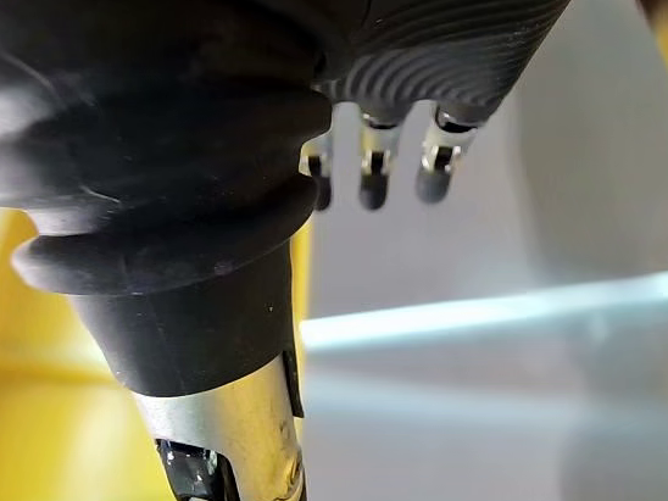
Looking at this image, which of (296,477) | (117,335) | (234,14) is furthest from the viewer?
(296,477)

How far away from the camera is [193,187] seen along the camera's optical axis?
0.058 m

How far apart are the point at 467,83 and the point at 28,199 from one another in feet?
0.328

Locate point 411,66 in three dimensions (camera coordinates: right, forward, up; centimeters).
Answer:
(1.8, 8.7, 4.3)

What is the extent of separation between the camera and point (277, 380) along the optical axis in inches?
3.26

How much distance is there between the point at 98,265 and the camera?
58 millimetres

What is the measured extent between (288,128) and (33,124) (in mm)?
37

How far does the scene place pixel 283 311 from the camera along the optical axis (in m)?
0.079

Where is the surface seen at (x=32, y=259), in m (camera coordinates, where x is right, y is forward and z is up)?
(-0.050, 0.060, -0.001)

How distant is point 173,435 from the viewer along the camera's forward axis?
0.081 metres

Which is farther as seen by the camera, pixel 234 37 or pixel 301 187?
pixel 301 187

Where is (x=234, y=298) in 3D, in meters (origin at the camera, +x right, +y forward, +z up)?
(-0.019, 0.068, -0.009)

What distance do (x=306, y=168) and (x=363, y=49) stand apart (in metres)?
0.096

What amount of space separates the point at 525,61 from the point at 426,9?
1.59 inches

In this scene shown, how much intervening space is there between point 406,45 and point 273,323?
0.065 m

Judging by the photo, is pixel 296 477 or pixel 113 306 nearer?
pixel 113 306

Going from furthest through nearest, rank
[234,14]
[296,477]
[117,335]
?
[296,477]
[117,335]
[234,14]

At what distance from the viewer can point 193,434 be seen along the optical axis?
0.080m

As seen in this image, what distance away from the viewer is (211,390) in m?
0.075

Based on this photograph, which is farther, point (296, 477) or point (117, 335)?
point (296, 477)

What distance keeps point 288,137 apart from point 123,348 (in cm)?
5.2

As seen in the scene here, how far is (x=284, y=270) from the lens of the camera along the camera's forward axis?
0.078 meters

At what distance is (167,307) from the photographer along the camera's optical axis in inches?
2.63
